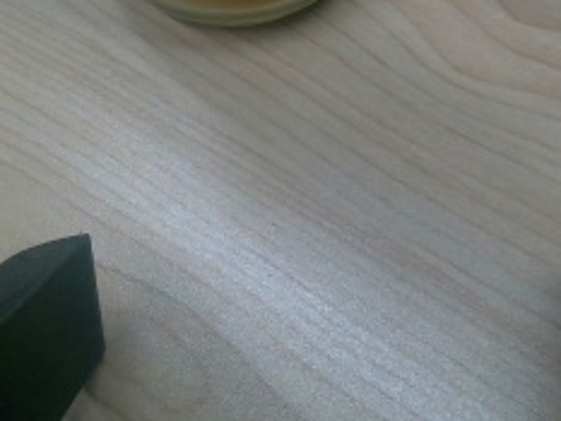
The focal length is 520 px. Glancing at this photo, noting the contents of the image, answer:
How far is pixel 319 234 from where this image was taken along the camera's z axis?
0.344 feet

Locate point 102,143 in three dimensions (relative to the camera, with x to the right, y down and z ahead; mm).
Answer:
(-39, -15, 118)

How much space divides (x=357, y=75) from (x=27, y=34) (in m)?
0.08

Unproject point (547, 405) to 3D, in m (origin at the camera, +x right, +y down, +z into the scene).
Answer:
(0.046, 0.034, 0.088)

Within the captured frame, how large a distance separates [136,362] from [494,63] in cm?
10.4

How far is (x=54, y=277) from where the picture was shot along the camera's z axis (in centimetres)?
7.3

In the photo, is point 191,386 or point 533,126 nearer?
point 191,386

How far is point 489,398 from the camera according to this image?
0.09m

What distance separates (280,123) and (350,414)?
0.06m

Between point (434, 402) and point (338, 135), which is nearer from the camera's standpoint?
point (434, 402)

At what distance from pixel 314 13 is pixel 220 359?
89 millimetres

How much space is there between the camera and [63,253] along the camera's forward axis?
0.258 feet

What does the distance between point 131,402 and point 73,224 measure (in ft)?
0.13

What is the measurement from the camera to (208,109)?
0.398 feet

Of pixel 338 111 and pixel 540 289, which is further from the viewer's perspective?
pixel 338 111

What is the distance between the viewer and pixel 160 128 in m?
0.12

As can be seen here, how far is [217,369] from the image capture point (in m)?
0.09

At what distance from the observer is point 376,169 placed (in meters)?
0.11

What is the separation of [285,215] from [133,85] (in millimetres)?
50

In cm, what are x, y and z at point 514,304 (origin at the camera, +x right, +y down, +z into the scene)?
(4.4, 1.8, 9.6)

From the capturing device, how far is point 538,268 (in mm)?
99
